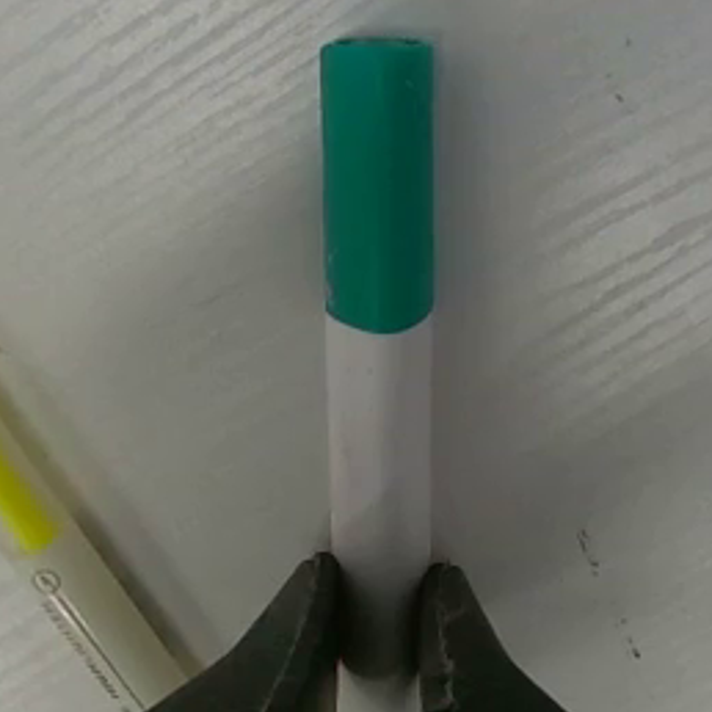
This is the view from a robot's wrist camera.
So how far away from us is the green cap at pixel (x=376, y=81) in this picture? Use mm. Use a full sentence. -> From the lens, the green cap at pixel (x=376, y=81) is about 110 millimeters away.
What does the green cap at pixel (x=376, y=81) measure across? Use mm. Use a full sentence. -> The green cap at pixel (x=376, y=81) measures 12 millimeters across.
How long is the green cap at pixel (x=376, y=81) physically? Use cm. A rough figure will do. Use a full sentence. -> A ruler laid along the green cap at pixel (x=376, y=81) would read about 3 centimeters.
